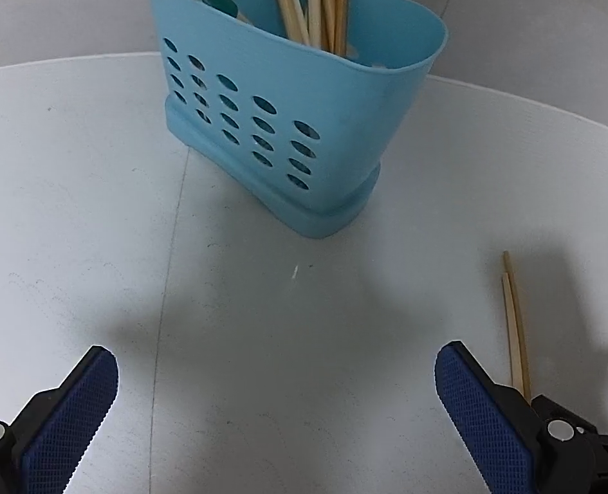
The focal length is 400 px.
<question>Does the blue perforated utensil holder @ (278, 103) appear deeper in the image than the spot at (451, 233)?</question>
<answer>No</answer>
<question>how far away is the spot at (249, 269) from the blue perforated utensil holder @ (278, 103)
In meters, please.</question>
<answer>I get 0.102m.</answer>
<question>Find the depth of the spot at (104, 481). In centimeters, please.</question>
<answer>Roughly 16.8cm from the viewpoint.</answer>
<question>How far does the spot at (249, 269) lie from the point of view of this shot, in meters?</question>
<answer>Somewhere near 0.237m.</answer>
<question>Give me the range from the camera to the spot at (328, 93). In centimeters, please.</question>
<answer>Approximately 15.5cm.</answer>
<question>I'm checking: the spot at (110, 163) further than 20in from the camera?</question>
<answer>No</answer>
